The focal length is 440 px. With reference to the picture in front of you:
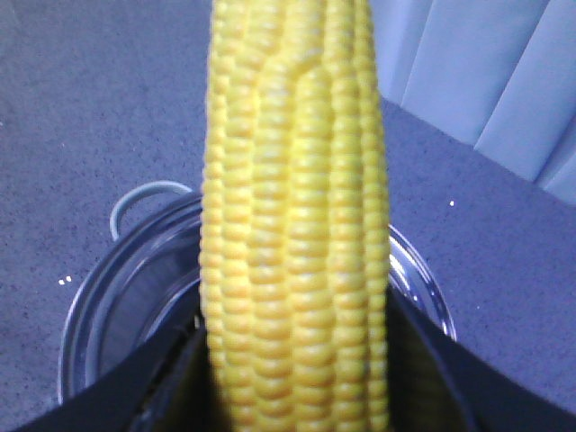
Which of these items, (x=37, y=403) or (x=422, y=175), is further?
(x=422, y=175)

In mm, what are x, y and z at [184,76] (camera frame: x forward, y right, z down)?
(637, -144, -185)

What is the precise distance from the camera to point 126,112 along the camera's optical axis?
0.580 meters

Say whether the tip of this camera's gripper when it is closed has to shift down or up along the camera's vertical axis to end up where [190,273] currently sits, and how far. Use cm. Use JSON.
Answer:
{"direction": "down", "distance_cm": 2.2}

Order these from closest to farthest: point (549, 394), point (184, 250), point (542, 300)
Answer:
point (184, 250)
point (549, 394)
point (542, 300)

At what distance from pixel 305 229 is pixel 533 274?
464 millimetres

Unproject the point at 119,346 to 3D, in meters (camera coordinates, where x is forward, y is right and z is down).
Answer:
(0.298, -0.111, 0.095)

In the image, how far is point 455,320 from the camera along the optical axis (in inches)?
17.00

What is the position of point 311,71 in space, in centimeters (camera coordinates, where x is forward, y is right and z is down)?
(9.3, 0.6, -2.8)

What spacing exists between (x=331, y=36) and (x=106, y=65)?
2.057ft

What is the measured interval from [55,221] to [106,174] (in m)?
0.078

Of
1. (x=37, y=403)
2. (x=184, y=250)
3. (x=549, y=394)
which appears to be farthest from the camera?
(x=549, y=394)

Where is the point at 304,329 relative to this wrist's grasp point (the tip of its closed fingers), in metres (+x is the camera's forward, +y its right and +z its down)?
(-0.029, 0.001, -0.007)

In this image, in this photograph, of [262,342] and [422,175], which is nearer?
[262,342]

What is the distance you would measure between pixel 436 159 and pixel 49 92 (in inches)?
20.21

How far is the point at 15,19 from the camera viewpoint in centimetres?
69.2

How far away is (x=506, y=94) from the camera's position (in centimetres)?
49.0

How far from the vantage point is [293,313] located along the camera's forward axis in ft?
0.290

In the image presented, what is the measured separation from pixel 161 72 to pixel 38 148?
20.0 cm

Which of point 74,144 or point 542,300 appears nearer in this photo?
point 542,300

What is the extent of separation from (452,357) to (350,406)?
23 millimetres

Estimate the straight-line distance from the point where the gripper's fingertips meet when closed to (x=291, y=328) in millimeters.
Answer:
30

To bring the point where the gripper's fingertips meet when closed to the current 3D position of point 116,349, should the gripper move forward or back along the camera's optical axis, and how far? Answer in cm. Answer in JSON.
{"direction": "forward", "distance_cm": 17.9}

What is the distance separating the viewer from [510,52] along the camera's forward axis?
1.522 ft

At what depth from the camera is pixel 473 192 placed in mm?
533

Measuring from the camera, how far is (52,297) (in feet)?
1.373

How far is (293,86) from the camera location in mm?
92
